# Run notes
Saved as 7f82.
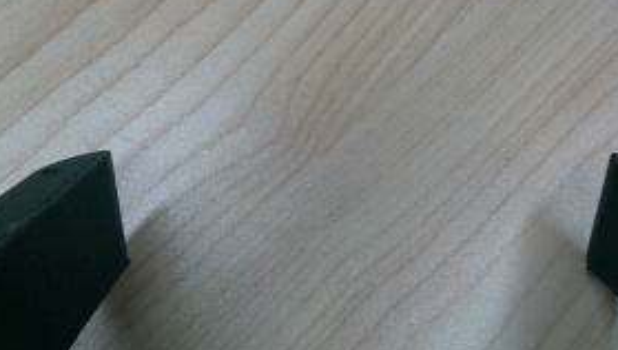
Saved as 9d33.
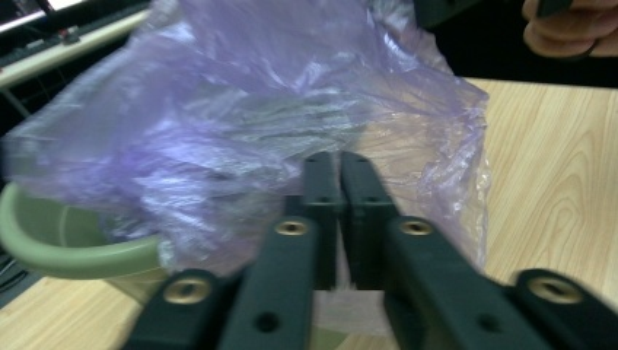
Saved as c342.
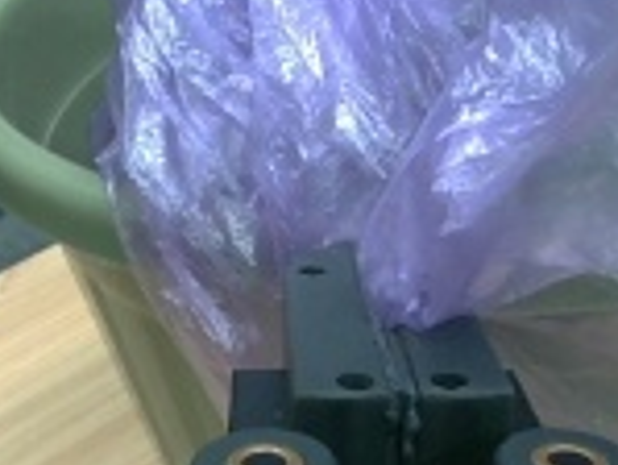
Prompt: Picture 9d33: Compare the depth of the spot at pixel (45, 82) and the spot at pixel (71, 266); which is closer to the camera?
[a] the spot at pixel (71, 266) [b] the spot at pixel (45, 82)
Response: [a] the spot at pixel (71, 266)

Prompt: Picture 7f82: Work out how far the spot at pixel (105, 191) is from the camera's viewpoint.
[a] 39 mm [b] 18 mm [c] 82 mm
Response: [c] 82 mm

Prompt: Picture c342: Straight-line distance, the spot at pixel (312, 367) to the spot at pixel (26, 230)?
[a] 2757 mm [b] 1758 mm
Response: [b] 1758 mm

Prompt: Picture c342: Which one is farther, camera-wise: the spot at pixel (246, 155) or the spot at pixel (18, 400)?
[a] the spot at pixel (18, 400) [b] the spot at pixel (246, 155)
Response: [a] the spot at pixel (18, 400)

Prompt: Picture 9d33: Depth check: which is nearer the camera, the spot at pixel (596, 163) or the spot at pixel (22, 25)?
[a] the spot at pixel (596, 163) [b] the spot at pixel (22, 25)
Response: [a] the spot at pixel (596, 163)

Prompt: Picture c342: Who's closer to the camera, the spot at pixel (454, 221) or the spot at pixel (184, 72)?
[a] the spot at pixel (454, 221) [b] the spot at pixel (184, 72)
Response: [a] the spot at pixel (454, 221)

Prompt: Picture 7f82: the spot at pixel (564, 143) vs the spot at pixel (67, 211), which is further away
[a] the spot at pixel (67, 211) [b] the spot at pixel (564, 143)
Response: [b] the spot at pixel (564, 143)

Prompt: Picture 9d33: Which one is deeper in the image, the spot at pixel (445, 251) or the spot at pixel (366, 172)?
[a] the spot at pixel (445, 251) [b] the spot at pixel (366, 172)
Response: [b] the spot at pixel (366, 172)

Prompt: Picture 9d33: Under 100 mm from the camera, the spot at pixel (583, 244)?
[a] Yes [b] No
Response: [b] No

